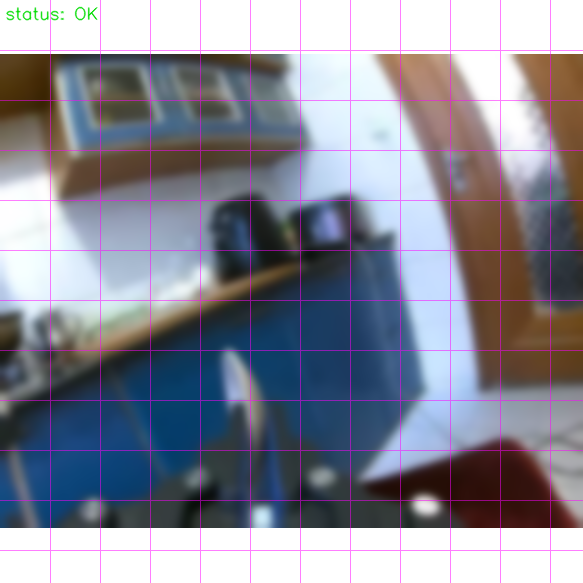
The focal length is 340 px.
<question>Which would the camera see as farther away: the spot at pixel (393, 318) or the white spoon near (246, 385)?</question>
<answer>The spot at pixel (393, 318)</answer>
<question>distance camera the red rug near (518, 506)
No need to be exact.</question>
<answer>229 mm</answer>
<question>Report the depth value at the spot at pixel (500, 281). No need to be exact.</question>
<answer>1195 mm</answer>
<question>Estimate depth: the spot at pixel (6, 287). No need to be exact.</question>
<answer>783 mm</answer>
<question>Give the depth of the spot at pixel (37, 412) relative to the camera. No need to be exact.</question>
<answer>439 mm</answer>
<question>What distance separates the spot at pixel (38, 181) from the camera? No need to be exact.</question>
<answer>897 mm</answer>
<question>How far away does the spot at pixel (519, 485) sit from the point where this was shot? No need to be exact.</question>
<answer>256 mm</answer>
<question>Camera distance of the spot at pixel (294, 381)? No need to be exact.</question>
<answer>908 mm</answer>
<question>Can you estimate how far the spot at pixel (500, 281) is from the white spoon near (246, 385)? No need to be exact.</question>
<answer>1390 mm</answer>
